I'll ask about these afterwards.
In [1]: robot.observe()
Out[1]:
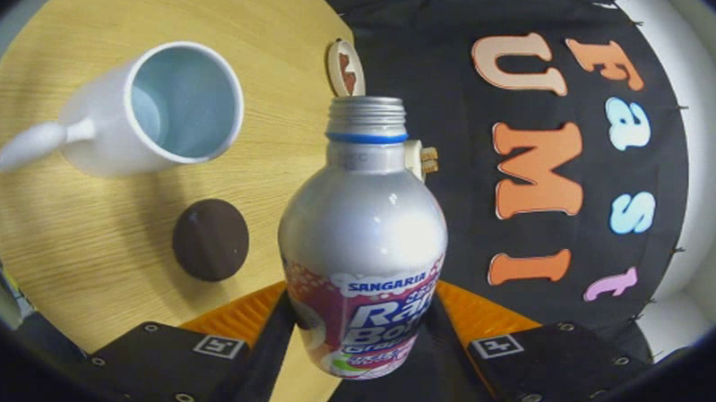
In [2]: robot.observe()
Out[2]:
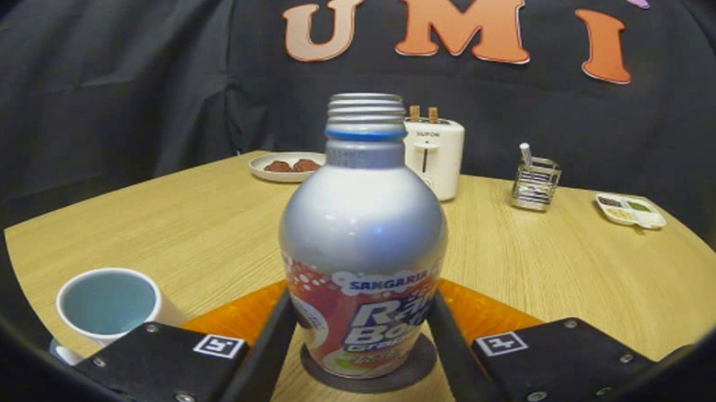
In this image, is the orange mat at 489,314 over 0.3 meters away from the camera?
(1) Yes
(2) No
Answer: (2) No
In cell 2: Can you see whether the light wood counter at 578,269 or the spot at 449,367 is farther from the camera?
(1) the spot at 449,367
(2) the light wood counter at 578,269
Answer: (2) the light wood counter at 578,269
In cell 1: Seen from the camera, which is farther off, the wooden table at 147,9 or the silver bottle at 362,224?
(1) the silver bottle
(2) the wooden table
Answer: (2) the wooden table
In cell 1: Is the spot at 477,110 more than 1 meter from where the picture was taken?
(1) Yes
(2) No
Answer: (2) No
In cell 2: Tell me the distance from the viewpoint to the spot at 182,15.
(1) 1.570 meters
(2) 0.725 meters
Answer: (2) 0.725 meters
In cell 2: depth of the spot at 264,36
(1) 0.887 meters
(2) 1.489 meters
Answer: (1) 0.887 meters
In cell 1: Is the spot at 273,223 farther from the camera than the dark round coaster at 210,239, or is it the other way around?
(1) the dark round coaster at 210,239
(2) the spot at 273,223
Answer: (2) the spot at 273,223
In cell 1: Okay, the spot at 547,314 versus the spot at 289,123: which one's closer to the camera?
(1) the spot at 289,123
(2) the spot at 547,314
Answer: (1) the spot at 289,123
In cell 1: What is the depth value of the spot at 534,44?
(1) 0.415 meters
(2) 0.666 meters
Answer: (2) 0.666 meters
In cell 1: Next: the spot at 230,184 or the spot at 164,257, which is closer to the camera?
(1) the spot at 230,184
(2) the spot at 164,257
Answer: (2) the spot at 164,257
